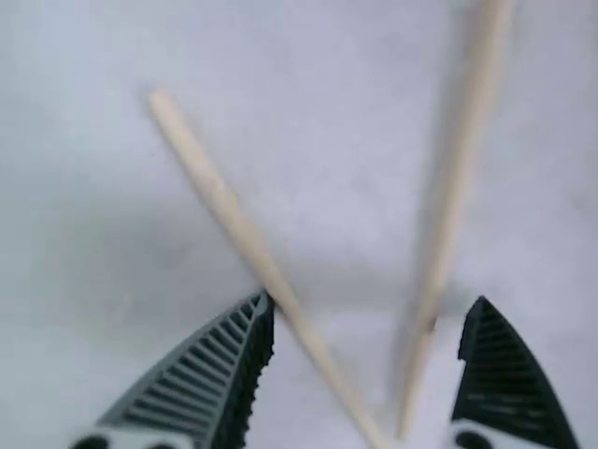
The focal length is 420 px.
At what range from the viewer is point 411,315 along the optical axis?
13.2 cm

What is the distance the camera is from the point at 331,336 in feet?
0.439

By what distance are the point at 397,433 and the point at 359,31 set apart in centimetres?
14.3

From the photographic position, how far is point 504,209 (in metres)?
0.113

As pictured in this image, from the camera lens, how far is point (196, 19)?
0.281 feet

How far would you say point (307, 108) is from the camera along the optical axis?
0.316 ft

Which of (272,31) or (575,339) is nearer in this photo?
(272,31)

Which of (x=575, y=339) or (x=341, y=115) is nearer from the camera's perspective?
(x=341, y=115)

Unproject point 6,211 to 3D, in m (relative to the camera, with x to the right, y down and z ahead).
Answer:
(-0.073, -0.003, 0.105)

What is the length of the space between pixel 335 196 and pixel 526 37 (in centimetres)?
5.4

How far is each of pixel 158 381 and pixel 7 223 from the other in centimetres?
5.8

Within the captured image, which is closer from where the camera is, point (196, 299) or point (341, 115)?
point (341, 115)

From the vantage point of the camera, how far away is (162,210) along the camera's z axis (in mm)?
107

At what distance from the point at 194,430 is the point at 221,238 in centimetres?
4.8

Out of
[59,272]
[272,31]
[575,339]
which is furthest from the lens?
[575,339]

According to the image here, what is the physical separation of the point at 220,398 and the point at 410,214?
6.5cm

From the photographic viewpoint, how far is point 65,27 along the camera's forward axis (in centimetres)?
8.5

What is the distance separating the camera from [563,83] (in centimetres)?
9.6

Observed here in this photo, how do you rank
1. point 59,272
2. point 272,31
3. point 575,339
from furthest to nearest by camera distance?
point 575,339 > point 59,272 > point 272,31

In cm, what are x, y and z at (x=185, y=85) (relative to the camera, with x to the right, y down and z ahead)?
(-2.5, -3.0, 9.2)

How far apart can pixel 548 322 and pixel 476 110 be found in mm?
79

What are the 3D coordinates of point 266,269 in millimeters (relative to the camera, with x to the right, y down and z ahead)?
(-9, 13, 118)

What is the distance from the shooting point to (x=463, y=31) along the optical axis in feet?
0.295
